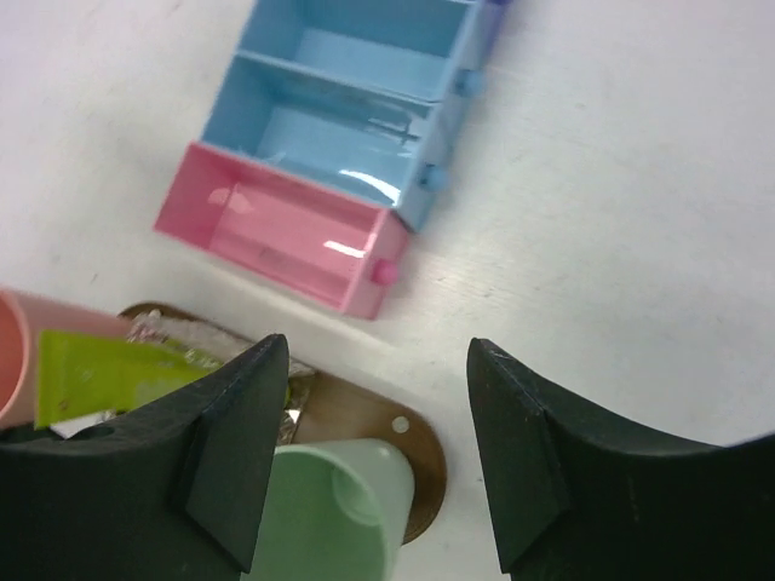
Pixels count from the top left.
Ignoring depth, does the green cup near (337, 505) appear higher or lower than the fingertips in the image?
lower
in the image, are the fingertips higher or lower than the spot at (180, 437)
higher
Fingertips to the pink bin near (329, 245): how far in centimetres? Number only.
24.8
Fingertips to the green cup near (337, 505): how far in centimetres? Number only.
22.6
